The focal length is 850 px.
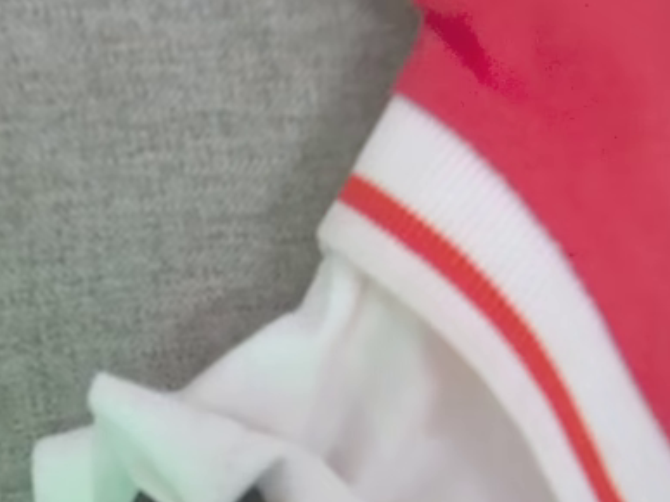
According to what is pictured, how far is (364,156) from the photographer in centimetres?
11.6

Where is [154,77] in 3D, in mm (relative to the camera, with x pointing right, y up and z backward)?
(-24, 23, -116)

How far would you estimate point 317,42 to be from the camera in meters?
0.125

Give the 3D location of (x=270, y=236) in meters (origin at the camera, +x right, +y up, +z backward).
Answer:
(-0.009, 0.002, -0.121)

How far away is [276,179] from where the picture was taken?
0.399ft

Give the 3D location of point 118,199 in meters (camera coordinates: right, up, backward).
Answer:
(-0.029, 0.007, -0.113)

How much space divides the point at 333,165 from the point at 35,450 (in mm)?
57

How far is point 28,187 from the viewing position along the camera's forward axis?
0.355 feet

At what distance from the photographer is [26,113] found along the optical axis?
0.109 metres

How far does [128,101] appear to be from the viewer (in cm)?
11.4

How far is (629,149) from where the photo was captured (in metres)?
0.129

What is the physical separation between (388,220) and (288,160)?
0.77 inches

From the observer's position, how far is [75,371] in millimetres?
109

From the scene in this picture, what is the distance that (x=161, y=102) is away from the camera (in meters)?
0.116
